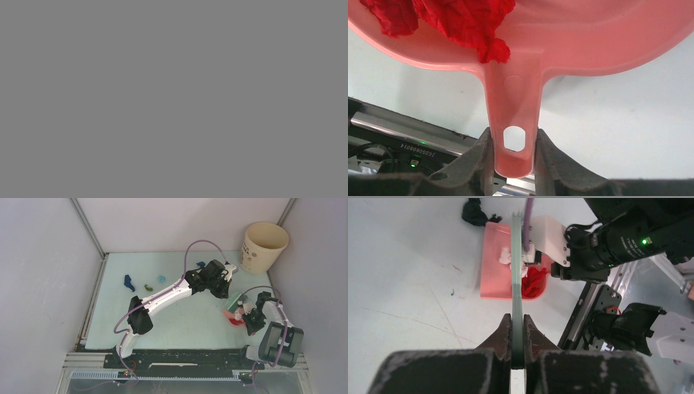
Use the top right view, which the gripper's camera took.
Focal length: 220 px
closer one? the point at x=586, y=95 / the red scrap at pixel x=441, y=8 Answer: the red scrap at pixel x=441, y=8
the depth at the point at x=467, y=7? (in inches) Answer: ~3.5 inches
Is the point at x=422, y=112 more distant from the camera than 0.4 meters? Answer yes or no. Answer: no
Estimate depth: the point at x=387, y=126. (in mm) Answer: ~207 millimeters
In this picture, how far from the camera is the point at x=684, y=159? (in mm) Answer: ~203 millimeters
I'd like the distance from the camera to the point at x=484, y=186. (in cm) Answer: ~7.9 centimeters
